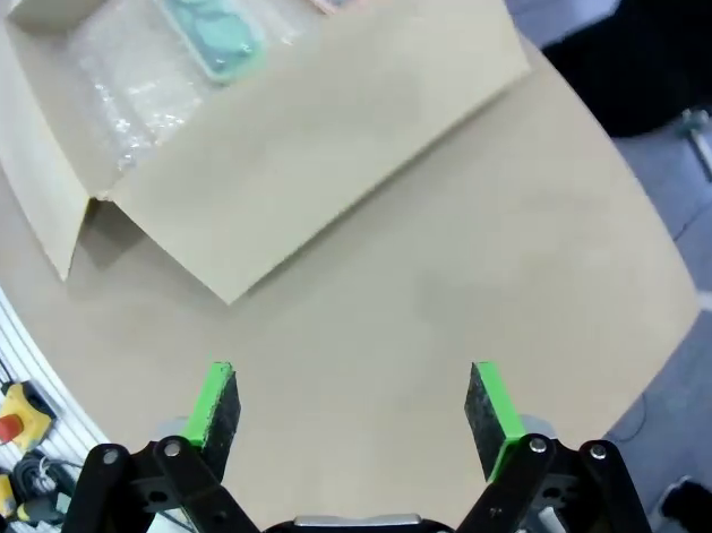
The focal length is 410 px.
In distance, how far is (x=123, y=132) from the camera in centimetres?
32.8

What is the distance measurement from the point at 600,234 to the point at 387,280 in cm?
21.7

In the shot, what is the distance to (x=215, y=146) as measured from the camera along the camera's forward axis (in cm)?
25.7

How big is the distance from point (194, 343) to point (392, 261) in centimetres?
19.2

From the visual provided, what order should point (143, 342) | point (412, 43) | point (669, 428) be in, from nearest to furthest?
point (412, 43)
point (143, 342)
point (669, 428)

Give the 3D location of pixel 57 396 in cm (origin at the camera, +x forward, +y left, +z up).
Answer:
(48.7, 45.9, -19.6)

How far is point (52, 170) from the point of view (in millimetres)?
246

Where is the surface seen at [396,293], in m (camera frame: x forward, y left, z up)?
(0.350, -0.035, -0.023)

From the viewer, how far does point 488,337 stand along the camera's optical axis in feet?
1.158

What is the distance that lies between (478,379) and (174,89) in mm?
350

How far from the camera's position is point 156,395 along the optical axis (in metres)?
0.348

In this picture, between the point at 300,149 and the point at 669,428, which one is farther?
the point at 669,428

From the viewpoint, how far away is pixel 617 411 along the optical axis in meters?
0.359

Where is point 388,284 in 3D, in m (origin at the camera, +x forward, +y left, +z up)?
(0.349, -0.028, -0.015)

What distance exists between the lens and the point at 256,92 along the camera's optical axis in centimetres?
25.1

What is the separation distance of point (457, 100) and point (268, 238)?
0.619 feet

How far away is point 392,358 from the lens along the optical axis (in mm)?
351

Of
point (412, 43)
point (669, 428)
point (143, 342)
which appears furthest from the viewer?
point (669, 428)

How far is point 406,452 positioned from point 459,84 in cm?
32.8

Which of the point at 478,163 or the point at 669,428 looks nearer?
the point at 478,163

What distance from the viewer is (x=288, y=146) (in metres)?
0.275

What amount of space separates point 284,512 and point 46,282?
1.115 ft

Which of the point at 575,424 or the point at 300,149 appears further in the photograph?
the point at 575,424
